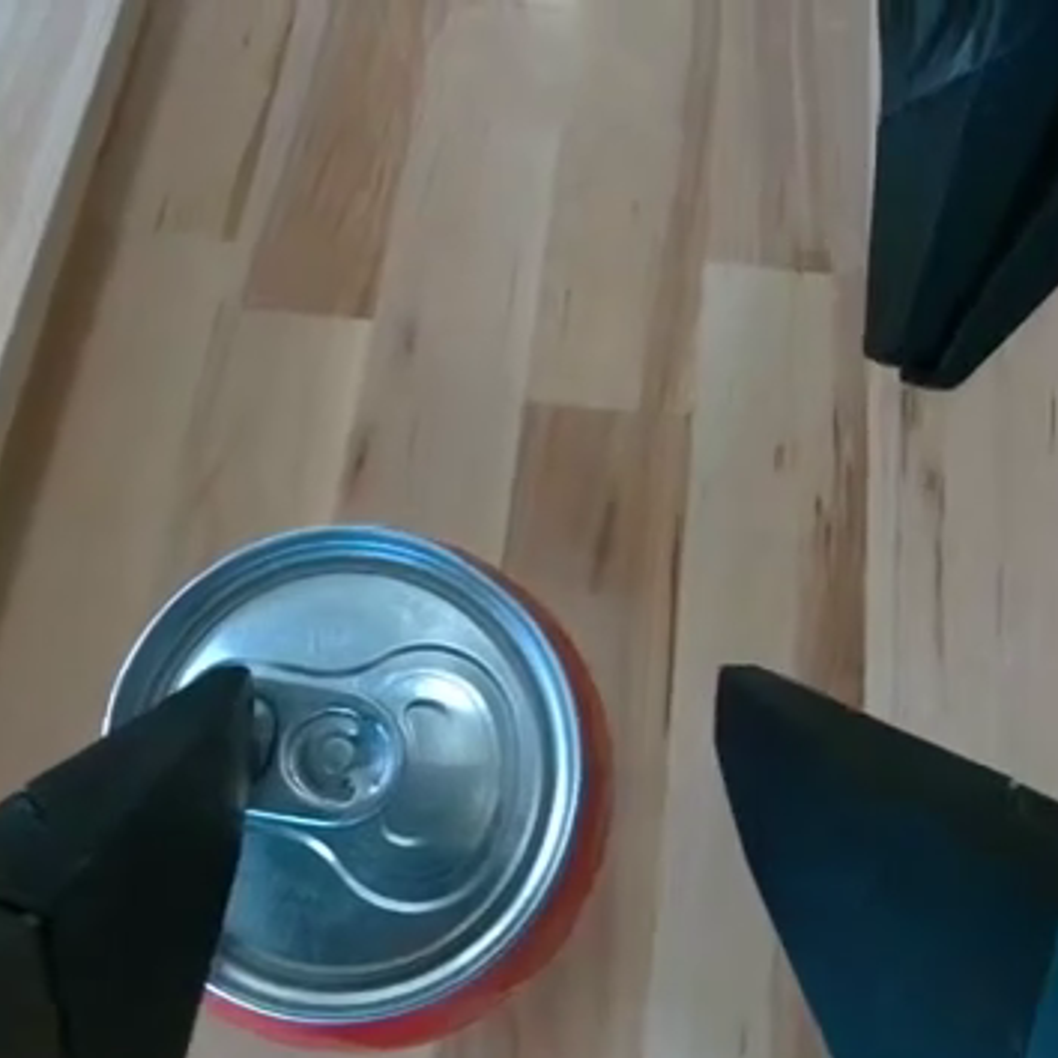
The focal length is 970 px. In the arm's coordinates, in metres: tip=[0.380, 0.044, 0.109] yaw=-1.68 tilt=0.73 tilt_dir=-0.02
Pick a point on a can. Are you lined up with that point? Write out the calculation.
Can: pixel (428, 817)
Where the gripper would land, going straight down: (493, 717)
Gap right in the picture ≈ -0.007 m
Gap up in the picture ≈ -0.011 m
Picture right, in the arm's axes = (cos(yaw), sin(yaw)) = (cos(-1.68), sin(-1.68)) = (-0.109, -0.994)
Picture up, in the arm's axes = (-sin(yaw), cos(yaw)) = (0.994, -0.109)
Move = gap right × picture right + gap up × picture up = -0.007 × (-0.109, -0.994) + (-0.011) × (0.994, -0.109) = (-0.010, 0.008) m
New position = tip + move = (0.380, 0.044) + (-0.010, 0.008) = (0.370, 0.052) m
Distance to move = √((-0.010)² + 0.008²) = 0.013 m
Lined up (within 0.02 m)? 0.013 < 0.02, so yes
